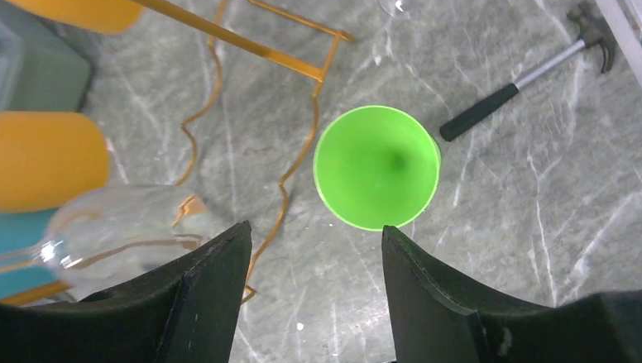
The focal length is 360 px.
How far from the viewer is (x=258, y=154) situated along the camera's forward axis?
0.456m

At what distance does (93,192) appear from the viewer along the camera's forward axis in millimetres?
226

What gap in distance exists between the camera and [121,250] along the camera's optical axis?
0.732 ft

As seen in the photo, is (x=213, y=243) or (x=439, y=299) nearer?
(x=439, y=299)

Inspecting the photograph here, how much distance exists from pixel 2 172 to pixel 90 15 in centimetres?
12.7

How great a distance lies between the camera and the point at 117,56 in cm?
52.4

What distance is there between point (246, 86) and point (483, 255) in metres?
0.341

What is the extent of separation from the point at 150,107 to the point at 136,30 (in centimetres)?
10.9

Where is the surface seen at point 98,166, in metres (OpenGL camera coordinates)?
(-0.189, 0.013, -0.307)

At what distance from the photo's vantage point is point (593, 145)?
33.0cm

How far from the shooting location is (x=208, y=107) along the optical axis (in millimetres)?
475

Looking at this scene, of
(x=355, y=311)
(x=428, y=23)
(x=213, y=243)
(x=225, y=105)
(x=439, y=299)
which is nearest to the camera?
(x=439, y=299)

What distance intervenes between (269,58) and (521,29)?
0.833 feet

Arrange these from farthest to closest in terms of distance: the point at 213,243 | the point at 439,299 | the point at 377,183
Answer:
1. the point at 377,183
2. the point at 213,243
3. the point at 439,299

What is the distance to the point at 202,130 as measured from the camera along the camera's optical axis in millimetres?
484

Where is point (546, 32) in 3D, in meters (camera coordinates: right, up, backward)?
(0.214, 0.142, -0.335)

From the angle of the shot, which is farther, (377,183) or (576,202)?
(576,202)

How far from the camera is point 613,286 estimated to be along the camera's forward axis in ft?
1.093

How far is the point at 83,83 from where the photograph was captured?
532 millimetres

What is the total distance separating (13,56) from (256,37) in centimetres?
28.8

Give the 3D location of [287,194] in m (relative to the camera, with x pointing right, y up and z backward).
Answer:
(-0.041, -0.016, -0.446)

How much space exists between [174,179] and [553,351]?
1.712 ft

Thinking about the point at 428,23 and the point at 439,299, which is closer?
the point at 439,299
